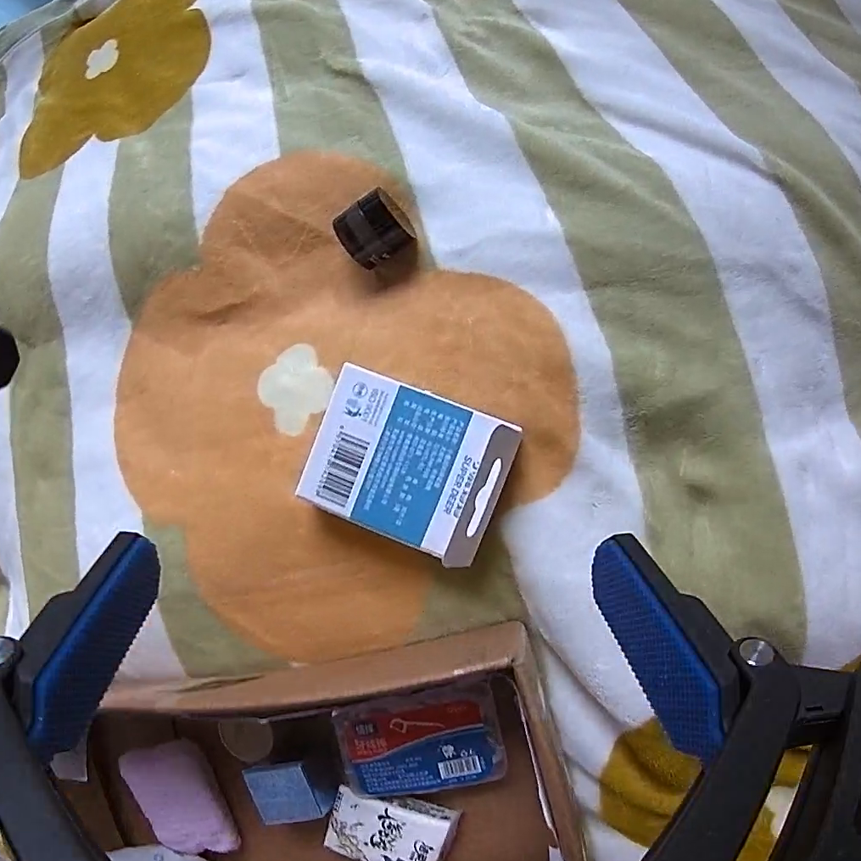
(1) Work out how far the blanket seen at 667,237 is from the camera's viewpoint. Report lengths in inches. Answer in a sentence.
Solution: Measured from the camera, the blanket seen at 667,237 is 8.6 in away.
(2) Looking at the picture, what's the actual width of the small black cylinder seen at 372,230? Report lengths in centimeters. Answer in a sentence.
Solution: A grasp on the small black cylinder seen at 372,230 requires a jaw opening of about 3.5 cm.
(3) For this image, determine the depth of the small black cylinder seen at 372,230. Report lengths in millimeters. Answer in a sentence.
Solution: The camera is separated from the small black cylinder seen at 372,230 by 251 mm.
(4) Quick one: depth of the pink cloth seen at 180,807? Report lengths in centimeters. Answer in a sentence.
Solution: In camera coordinates, the pink cloth seen at 180,807 has a depth of 21.8 cm.
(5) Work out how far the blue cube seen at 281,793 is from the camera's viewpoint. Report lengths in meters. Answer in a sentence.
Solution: In this image, the depth of the blue cube seen at 281,793 is roughly 0.203 m.
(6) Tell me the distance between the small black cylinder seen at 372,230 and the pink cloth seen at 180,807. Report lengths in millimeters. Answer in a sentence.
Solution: The Euclidean distance from the small black cylinder seen at 372,230 to the pink cloth seen at 180,807 measures 347 mm.
